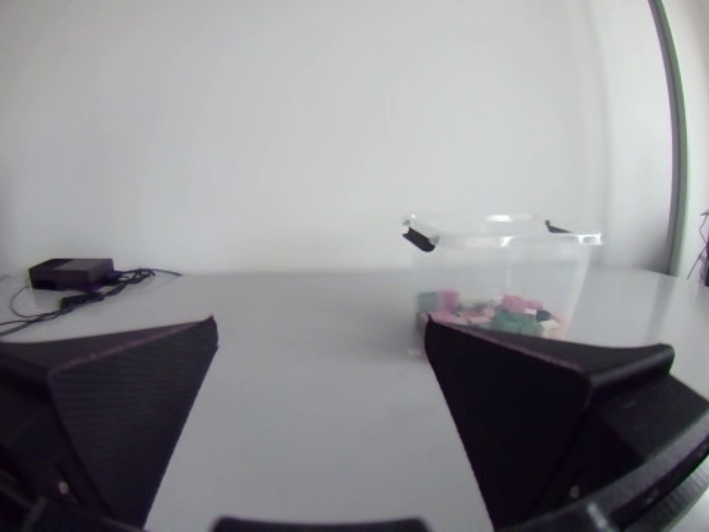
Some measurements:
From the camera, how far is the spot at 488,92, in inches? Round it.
29
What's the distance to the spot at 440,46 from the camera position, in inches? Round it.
27
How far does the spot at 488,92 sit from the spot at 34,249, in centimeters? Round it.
140
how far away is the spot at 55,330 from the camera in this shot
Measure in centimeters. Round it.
42
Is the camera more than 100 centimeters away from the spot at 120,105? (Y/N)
N
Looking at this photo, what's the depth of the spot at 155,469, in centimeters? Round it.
7
